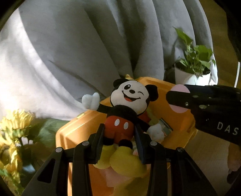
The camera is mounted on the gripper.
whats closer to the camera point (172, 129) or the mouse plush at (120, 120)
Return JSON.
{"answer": "mouse plush at (120, 120)"}
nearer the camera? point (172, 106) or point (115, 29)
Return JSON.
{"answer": "point (172, 106)"}
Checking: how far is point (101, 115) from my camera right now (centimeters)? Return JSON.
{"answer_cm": 21.4}
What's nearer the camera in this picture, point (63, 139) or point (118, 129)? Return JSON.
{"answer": "point (118, 129)"}
